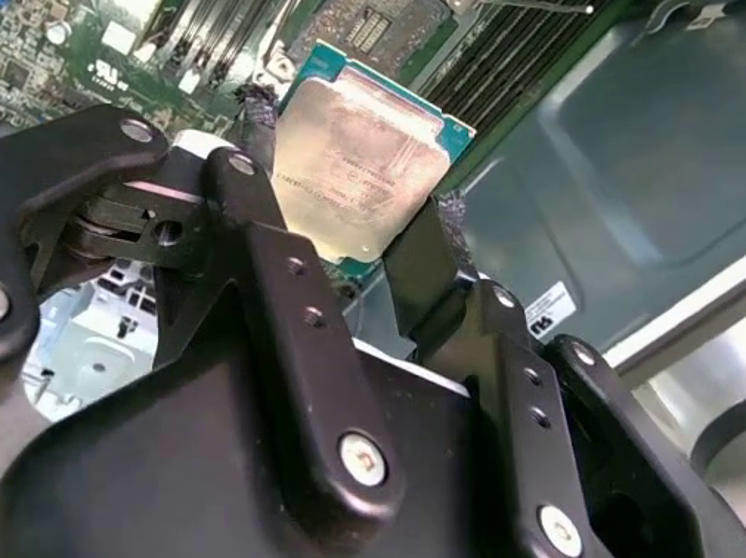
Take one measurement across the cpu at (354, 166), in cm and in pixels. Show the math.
Physical span ~ 4.1 cm
Endpoints: (277, 121), (418, 205)
Apparent span = sqrt((418 - 277)**2 + (205 - 121)**2) = 164 px
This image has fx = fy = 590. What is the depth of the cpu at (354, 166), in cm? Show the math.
Distance = focal length * physical span / apparent span = 590 * 4.1 / 164 = 14.8 cm
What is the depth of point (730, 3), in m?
0.21
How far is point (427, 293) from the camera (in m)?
0.13
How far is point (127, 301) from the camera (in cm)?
28.1
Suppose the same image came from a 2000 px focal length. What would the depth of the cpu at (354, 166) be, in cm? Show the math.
Distance = focal length * physical span / apparent span = 2000 * 4.1 / 164 = 50.0 cm
